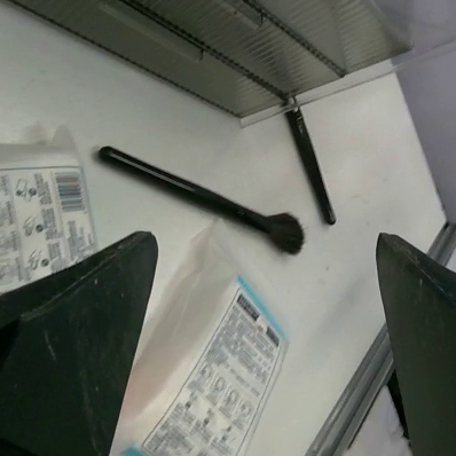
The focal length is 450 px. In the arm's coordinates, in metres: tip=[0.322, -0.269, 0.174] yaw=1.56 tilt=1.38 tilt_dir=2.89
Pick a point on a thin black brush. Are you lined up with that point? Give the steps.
Thin black brush: pixel (282, 228)
Spot straight below the gripper: (48, 288)
Error right in the image ≈ 0.174 m
Error up in the image ≈ 0.073 m
Image right, in the arm's axes = (cos(yaw), sin(yaw)) = (cos(1.56), sin(1.56)) = (0.011, 1.000)
Image up, in the arm's axes = (-sin(yaw), cos(yaw)) = (-1.000, 0.011)
Move = error right × image right + error up × image up = 0.174 × (0.011, 1.000) + 0.073 × (-1.000, 0.011) = (-0.071, 0.175) m
Goal = tip + move = (0.322, -0.269) + (-0.071, 0.175) = (0.251, -0.094) m
Distance to move = √((-0.071)² + 0.175²) = 0.189 m
Lined up (within 0.02 m)? 0.189 ≥ 0.02, so no
